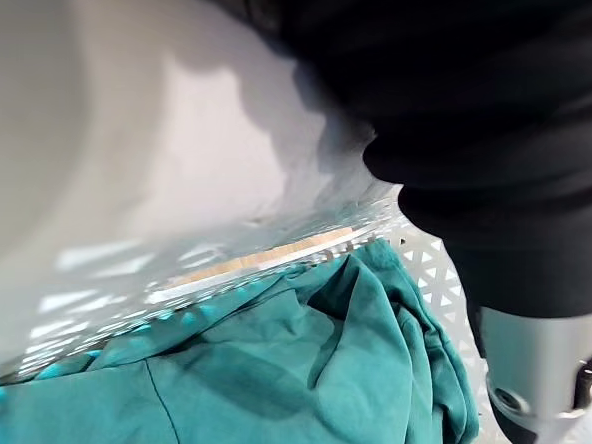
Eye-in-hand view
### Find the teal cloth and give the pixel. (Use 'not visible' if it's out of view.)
[282, 381]

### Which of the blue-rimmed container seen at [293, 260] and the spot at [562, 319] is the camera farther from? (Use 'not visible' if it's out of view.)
not visible

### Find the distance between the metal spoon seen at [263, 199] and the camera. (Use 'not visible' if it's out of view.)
not visible

